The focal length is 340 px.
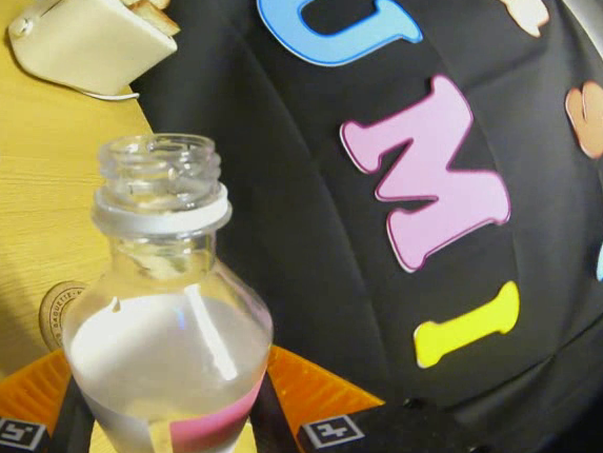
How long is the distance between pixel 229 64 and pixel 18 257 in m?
0.595

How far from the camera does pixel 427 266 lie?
2.314 feet

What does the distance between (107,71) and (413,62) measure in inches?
22.95

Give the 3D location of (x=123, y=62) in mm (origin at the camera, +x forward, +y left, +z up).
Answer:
(378, 228, 263)

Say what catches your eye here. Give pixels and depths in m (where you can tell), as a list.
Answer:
- open juice bottle (167, 334): 0.079 m
- coaster (57, 313)

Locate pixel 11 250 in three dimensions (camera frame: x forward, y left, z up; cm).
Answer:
(20.7, 23.1, -2.8)

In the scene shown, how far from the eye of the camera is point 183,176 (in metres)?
0.074

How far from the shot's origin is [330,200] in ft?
2.234

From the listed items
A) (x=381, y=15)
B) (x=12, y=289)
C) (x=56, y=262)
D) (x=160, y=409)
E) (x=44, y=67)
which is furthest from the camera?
(x=381, y=15)

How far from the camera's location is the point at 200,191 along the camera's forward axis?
0.077 meters

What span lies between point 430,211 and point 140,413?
27.04 inches

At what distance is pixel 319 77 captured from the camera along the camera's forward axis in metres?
0.631

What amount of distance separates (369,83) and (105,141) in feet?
1.673

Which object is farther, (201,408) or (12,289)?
(12,289)

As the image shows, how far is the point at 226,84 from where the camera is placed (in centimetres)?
63.6

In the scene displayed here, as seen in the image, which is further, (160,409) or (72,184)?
(72,184)

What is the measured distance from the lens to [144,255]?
0.076 metres

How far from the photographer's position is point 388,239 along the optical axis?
2.279 feet
